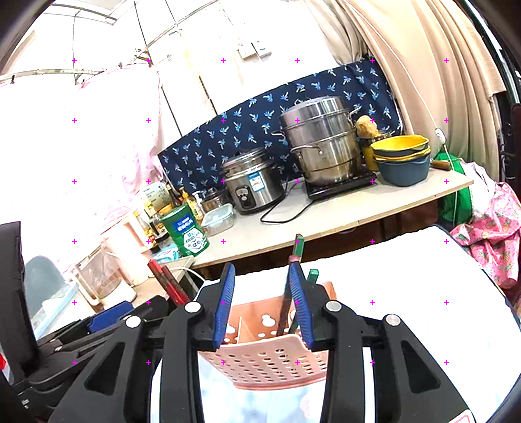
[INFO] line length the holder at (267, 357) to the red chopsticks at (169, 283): 0.15 m
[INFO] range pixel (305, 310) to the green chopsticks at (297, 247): 0.13 m
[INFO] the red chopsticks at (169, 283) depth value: 0.23 m
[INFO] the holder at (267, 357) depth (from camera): 0.19 m
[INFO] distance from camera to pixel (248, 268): 0.66 m
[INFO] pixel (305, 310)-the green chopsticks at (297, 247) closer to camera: pixel (305, 310)
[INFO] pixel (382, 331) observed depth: 0.06 m
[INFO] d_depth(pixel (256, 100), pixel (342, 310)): 0.86 m
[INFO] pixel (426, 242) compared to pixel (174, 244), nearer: pixel (426, 242)
